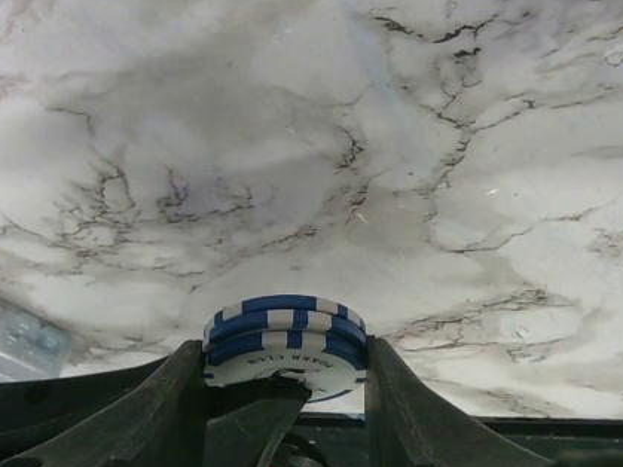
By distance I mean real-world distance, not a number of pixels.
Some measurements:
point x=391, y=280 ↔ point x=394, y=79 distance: 10.1 cm
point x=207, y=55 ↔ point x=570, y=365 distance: 20.7 cm
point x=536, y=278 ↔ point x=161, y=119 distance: 15.2 cm
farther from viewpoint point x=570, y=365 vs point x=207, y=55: point x=570, y=365
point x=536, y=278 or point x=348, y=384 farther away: point x=536, y=278
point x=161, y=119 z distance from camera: 21.1 cm
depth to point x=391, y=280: 25.0 cm
